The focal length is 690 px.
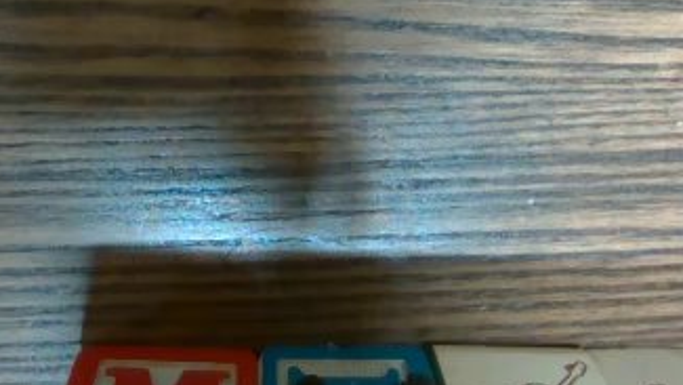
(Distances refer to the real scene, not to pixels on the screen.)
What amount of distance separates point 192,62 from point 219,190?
0.82 inches

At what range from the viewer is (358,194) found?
0.109m

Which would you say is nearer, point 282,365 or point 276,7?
point 276,7

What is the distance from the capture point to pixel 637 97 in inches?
4.16

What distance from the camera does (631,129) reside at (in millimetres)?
108

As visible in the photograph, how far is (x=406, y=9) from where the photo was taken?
0.095 m

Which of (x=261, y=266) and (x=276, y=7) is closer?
(x=276, y=7)

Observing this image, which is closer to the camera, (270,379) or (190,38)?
(190,38)

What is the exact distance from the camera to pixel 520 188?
0.366 ft

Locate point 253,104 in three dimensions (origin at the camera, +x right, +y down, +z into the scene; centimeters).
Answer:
(-1.3, -1.3, 10.0)

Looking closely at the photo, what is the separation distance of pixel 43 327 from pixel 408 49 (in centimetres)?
7.5

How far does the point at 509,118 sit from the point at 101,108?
0.199 feet

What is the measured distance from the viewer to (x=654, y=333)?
13.1 cm

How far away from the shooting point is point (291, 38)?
0.313ft

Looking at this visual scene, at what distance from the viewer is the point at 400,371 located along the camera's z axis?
120 millimetres

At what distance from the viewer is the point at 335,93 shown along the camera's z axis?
10.0cm

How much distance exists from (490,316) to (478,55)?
0.050 meters

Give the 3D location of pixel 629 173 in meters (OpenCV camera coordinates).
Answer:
(0.048, -0.003, 0.112)

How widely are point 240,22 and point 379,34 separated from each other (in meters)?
0.019

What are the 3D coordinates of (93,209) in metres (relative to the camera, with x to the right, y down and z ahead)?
(-0.038, 0.002, 0.105)

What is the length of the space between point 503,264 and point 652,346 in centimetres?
4.0
